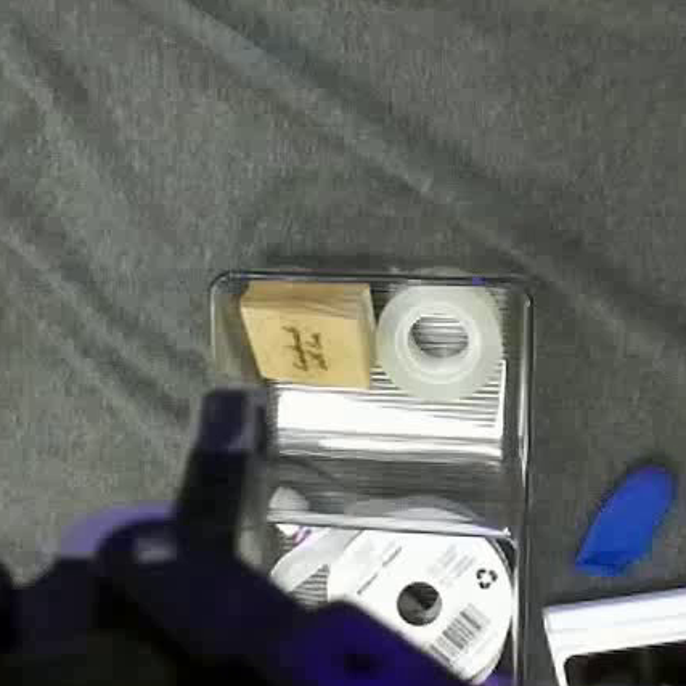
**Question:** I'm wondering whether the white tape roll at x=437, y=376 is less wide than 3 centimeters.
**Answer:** no

